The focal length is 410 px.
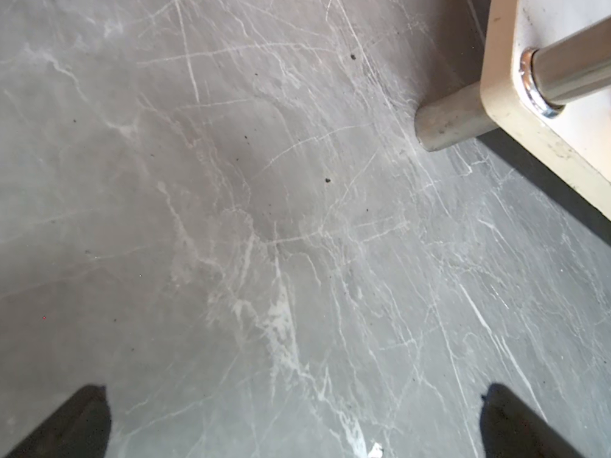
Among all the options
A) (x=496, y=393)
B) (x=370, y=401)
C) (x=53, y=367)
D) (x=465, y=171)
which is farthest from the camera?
(x=465, y=171)

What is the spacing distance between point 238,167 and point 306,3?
0.307 feet

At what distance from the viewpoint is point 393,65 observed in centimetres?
22.6

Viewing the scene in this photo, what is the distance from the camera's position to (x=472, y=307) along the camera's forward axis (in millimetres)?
233

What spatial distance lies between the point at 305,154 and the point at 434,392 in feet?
0.409

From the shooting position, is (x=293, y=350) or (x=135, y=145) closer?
(x=135, y=145)

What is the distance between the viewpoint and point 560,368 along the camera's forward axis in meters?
0.269

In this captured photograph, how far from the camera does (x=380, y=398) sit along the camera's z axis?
0.634 ft

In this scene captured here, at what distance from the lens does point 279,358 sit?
170 mm

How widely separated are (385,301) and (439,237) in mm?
51

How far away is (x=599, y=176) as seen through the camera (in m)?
0.196

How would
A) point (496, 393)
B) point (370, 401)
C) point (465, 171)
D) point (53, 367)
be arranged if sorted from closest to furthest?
1. point (496, 393)
2. point (53, 367)
3. point (370, 401)
4. point (465, 171)

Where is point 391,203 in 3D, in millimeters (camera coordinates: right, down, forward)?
(44, -13, 212)

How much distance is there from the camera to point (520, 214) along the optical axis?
0.270 metres

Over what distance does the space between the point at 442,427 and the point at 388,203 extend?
10.3cm

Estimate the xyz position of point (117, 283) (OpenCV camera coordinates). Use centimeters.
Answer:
(-6.4, 1.7, 14.1)

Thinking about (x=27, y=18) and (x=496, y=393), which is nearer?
(x=496, y=393)

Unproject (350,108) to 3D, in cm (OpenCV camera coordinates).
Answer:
(2.3, -5.9, 20.5)

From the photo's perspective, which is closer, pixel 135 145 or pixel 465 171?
pixel 135 145

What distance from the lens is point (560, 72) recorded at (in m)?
0.164

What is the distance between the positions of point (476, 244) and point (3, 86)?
235 millimetres

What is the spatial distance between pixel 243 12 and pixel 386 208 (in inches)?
4.43

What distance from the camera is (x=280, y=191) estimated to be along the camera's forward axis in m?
0.178
